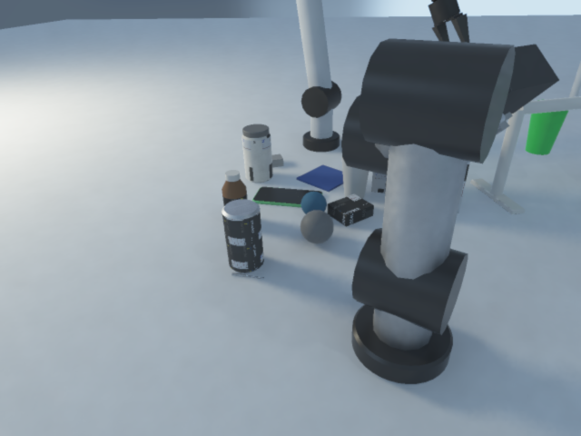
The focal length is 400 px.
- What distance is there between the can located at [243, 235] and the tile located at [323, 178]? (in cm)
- Around 42.0 cm.
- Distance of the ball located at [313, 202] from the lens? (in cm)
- About 86.3 cm from the camera.
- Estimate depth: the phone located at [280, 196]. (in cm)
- Around 96.9 cm.
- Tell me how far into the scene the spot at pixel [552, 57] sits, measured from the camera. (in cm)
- About 233.9 cm.
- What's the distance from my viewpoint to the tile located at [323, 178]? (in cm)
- Depth: 105.3 cm.
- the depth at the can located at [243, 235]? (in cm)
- Somewhere near 69.1 cm.
